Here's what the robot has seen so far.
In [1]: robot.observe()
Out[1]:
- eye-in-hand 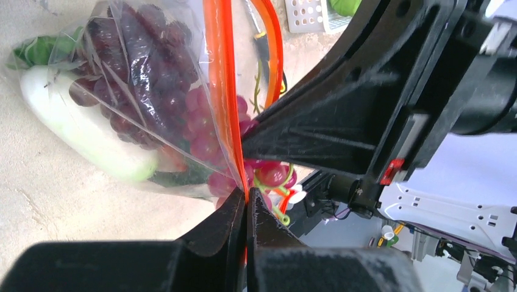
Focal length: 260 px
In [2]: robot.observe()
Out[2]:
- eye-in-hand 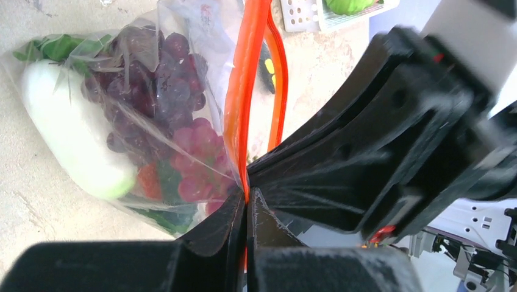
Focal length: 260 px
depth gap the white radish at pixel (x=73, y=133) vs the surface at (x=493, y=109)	4.6 inches
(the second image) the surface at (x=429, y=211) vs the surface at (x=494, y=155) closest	the surface at (x=494, y=155)
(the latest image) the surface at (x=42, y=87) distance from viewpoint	8.0 inches
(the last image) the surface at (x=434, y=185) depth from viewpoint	4.4 inches
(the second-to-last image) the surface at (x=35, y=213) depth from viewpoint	10.3 inches
